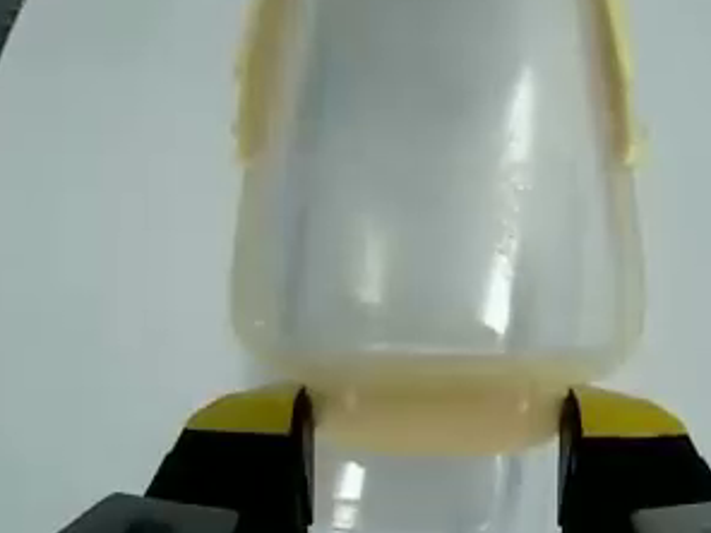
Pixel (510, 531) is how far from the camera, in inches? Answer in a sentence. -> The camera sees pixel (510, 531) at a depth of 8.4 in.
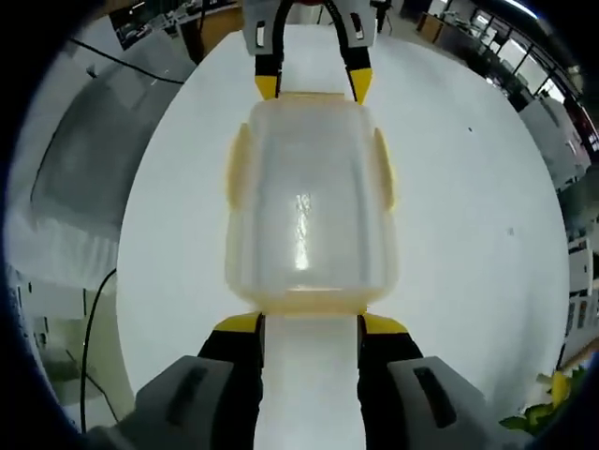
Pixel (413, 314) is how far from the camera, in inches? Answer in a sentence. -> The camera sees pixel (413, 314) at a depth of 6.8 in.
